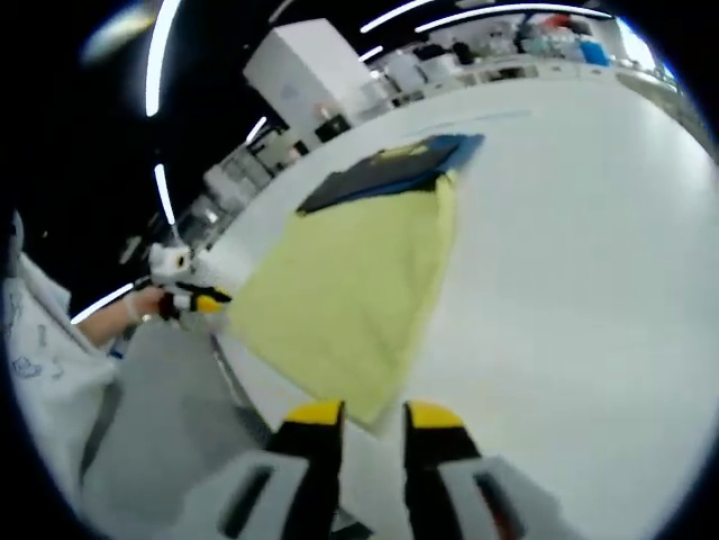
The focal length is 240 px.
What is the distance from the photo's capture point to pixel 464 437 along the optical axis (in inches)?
2.83

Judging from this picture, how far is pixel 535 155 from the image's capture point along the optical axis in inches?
7.58

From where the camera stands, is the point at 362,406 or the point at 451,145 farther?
the point at 451,145

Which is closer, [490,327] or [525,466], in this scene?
[525,466]

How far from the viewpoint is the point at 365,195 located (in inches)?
12.99

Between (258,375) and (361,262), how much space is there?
16.4 centimetres

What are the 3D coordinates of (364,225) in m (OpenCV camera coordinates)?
(-0.007, -0.081, 0.279)

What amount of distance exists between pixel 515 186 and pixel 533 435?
0.703 feet

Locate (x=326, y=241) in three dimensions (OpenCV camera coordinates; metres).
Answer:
(-0.059, -0.069, 0.313)

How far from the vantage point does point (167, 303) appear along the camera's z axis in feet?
1.065

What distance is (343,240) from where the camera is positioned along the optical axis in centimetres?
28.8

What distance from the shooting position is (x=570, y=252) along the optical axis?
0.387 feet

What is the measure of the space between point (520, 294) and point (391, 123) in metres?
0.844

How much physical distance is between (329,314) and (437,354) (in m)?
0.113

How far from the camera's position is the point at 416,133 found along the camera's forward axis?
1.488 feet

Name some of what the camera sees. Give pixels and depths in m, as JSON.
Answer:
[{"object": "garment", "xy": [347, 281], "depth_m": 0.231}]

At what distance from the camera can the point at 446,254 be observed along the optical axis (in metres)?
0.181

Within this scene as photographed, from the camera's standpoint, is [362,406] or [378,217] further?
[378,217]
